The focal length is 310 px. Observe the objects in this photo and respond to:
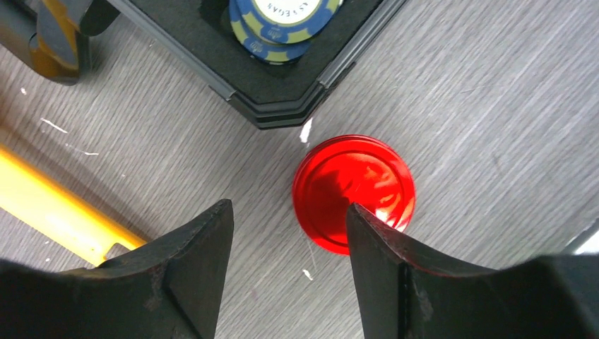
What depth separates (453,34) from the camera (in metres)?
0.151

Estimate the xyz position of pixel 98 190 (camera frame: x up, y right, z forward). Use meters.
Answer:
(-0.010, -0.117, 0.180)

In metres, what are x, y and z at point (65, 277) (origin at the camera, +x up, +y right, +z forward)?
(-0.014, -0.032, 0.041)

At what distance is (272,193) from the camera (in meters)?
0.172

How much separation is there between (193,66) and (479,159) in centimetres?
14.7

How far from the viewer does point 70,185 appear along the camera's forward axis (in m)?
0.181

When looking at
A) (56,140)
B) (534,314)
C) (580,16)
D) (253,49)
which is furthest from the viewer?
(56,140)

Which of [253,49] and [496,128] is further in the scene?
[496,128]

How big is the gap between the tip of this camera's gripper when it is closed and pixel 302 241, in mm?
35

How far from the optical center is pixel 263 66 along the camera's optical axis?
0.114m

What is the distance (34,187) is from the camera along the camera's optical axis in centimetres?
14.9

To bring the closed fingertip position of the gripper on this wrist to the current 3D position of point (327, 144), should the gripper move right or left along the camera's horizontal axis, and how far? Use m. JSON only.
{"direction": "right", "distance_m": 0.019}

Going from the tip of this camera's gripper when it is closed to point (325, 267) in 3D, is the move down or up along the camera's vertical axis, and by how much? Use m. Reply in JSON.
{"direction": "down", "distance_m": 0.037}

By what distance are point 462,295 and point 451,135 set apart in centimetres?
13.0

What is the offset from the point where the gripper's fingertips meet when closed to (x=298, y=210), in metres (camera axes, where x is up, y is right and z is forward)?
(-0.002, 0.004, 0.014)

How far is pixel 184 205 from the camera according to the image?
0.178 meters

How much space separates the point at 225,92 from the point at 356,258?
82 mm

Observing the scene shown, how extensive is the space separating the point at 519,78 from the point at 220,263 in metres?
0.168

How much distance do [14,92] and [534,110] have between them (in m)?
0.284

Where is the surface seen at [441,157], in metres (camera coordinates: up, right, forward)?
(0.008, 0.078, 0.162)

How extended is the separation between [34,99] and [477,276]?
22.6 centimetres

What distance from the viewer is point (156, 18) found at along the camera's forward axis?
11.0cm

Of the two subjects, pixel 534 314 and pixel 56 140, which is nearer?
pixel 534 314

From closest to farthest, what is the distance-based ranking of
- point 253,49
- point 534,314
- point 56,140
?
1. point 534,314
2. point 253,49
3. point 56,140

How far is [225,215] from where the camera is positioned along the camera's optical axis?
0.427 feet

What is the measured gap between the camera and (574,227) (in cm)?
16.3

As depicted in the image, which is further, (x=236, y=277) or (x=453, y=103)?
(x=236, y=277)
